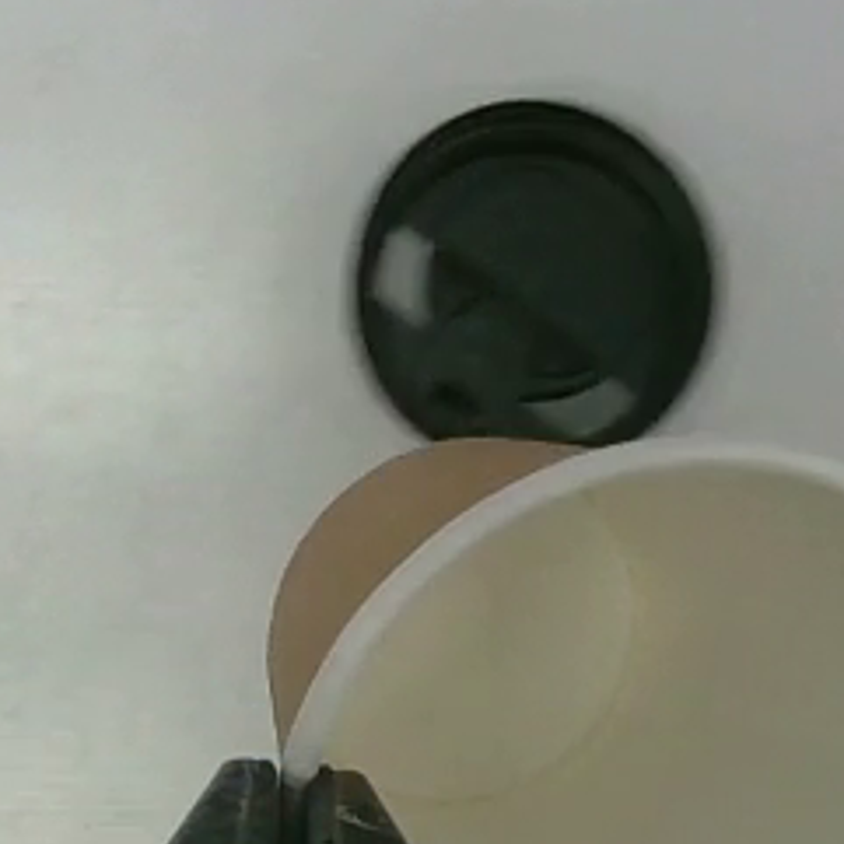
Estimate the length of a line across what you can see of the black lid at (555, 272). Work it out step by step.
Physical size ~ 9.0 cm
Opposite edges: (359, 263), (712, 280)
Apparent size = sqrt((712 - 359)**2 + (280 - 263)**2) = 353 px
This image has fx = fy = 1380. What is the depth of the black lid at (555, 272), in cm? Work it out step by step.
Distance = focal length * physical size / apparent size = 1380 * 9.0 / 353 = 35.2 cm
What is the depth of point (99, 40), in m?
0.355
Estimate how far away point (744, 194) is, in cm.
37.3
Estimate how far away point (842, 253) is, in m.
0.378
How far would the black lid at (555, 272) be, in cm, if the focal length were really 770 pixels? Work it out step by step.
Distance = focal length * physical size / apparent size = 770 * 9.0 / 353 = 19.6 cm
